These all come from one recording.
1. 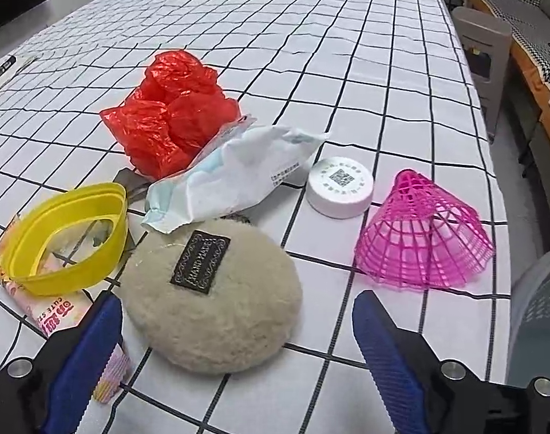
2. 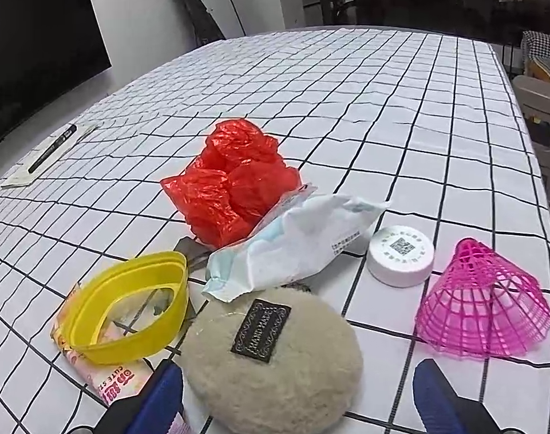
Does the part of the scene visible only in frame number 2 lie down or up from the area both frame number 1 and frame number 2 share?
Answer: up
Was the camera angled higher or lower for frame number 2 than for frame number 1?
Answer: higher
